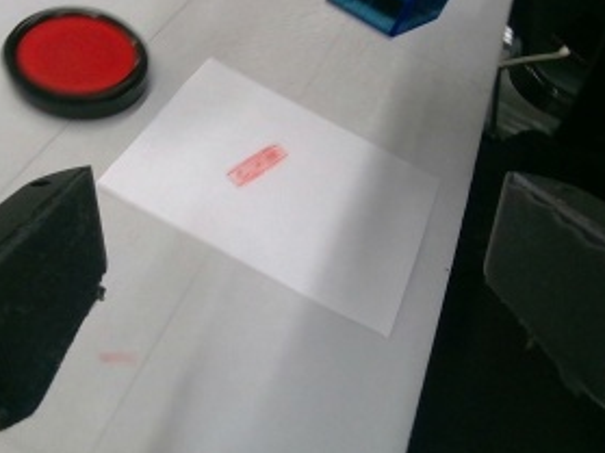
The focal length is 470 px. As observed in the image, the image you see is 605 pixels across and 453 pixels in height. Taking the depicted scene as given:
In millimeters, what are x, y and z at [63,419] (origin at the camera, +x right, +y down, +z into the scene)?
(-85, 68, 158)

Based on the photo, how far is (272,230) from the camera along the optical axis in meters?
0.223

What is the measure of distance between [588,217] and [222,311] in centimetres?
14.7

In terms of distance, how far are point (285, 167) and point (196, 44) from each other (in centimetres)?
9.7

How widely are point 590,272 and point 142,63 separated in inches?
8.81

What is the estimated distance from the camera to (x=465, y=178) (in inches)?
10.99

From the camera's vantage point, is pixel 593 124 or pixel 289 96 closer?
pixel 289 96

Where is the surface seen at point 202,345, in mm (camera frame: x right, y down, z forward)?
(-41, 48, 186)

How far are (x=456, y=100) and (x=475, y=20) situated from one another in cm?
9.9

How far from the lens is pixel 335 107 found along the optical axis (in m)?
0.278

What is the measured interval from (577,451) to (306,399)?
0.411 feet

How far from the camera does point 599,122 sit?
17.18 inches

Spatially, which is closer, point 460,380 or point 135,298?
point 135,298

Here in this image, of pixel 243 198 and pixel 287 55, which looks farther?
pixel 287 55

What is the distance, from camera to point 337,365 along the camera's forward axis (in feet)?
0.652

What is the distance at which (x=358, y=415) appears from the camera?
7.51 inches

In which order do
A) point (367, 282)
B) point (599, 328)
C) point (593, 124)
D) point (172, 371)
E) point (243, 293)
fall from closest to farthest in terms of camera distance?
point (599, 328)
point (172, 371)
point (243, 293)
point (367, 282)
point (593, 124)

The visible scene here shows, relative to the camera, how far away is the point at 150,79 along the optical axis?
0.249 meters

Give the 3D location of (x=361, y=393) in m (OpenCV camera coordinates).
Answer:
(0.024, 0.069, 0.196)

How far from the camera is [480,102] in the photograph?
31.9 centimetres

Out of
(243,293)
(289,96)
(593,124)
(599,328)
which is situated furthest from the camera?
(593,124)

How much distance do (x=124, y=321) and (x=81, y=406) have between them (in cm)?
3.5

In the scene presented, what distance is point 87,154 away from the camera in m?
0.215
